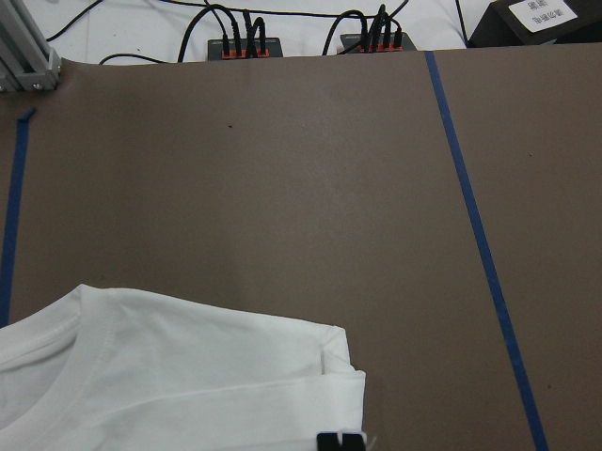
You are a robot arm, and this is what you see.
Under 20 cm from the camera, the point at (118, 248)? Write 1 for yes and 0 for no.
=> 0
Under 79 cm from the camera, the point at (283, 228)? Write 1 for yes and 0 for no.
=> 1
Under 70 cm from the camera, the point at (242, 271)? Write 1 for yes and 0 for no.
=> 1
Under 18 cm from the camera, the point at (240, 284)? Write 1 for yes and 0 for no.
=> 0
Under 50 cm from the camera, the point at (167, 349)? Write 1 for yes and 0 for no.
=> 1
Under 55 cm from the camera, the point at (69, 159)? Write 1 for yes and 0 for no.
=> 1
